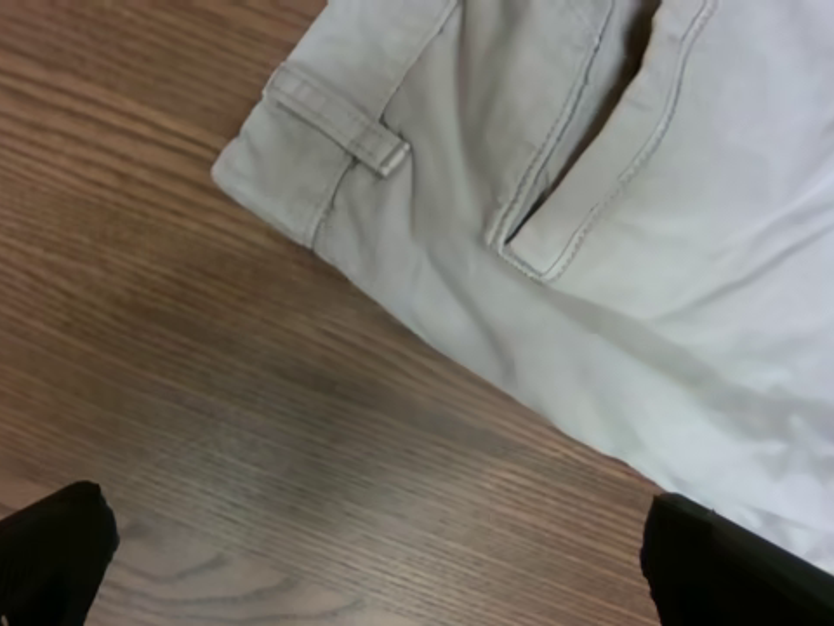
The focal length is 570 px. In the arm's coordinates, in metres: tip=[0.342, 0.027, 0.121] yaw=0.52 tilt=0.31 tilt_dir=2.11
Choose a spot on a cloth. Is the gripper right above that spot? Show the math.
Cloth: pixel (648, 246)
Where the gripper would land: (379, 352)
Offset right in the picture: about 0.102 m
Offset up in the picture: about 0.043 m
Picture right, in the arm's axes = (cos(yaw), sin(yaw)) = (cos(0.52), sin(0.52)) = (0.868, 0.497)
Picture up, in the arm's axes = (-sin(yaw), cos(yaw)) = (-0.497, 0.868)
Move = offset right * picture right + offset up * picture up = 0.102 * (0.868, 0.497) + 0.043 * (-0.497, 0.868) = (0.067, 0.088) m
Target = tip + move = (0.342, 0.027) + (0.067, 0.088) = (0.409, 0.115) m
Length of the move = sqrt(0.067^2 + 0.088^2) = 0.111 m
Lined up (within 0.02 m)? 0.111 >= 0.02, so no
